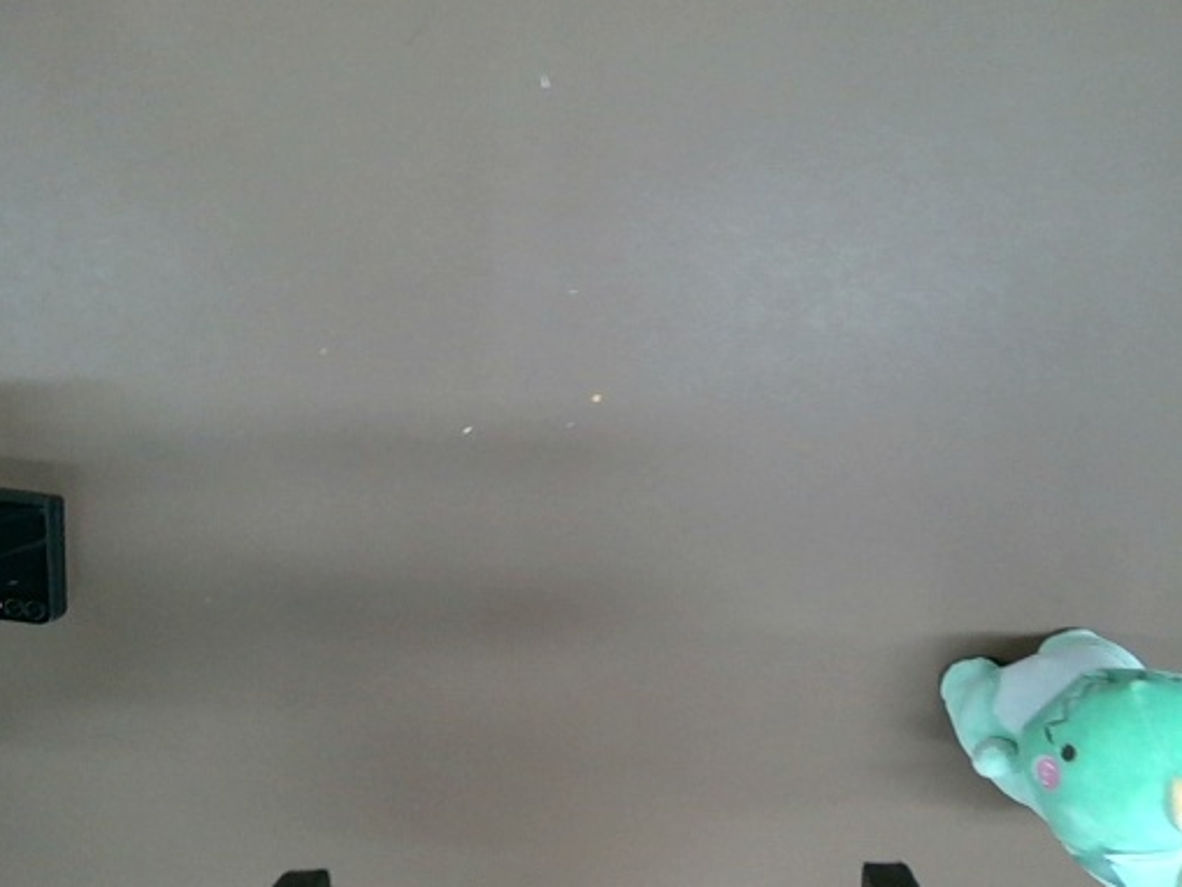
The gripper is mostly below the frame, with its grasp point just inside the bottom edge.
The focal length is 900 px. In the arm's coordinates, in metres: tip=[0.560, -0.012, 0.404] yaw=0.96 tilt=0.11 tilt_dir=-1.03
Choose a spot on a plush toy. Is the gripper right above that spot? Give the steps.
Plush toy: at (1129, 760)
Where the gripper would land: (662, 514)
Offset right in the image: about 0.218 m
Offset up in the image: about -0.087 m
Image right, in the arm's axes = (cos(yaw), sin(yaw)) = (cos(0.96), sin(0.96)) = (0.574, 0.819)
Image up, in the arm's axes = (-sin(yaw), cos(yaw)) = (-0.819, 0.574)
Move = offset right * image right + offset up * image up = 0.218 * (0.574, 0.819) + (-0.087) * (-0.819, 0.574) = (0.196, 0.129) m
New position = tip + move = (0.560, -0.012) + (0.196, 0.129) = (0.756, 0.117) m
Length of the move = sqrt(0.196^2 + 0.129^2) = 0.235 m
Lined up (within 0.02 m)? 0.235 >= 0.02, so no
